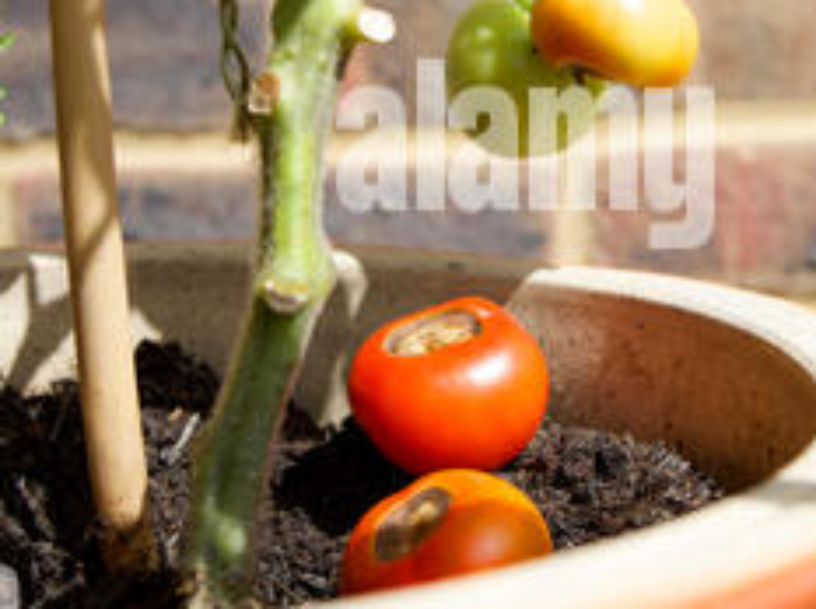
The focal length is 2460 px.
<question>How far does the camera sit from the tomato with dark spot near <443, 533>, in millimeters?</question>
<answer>676 millimeters</answer>
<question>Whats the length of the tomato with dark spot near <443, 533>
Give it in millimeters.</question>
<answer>55 millimeters</answer>
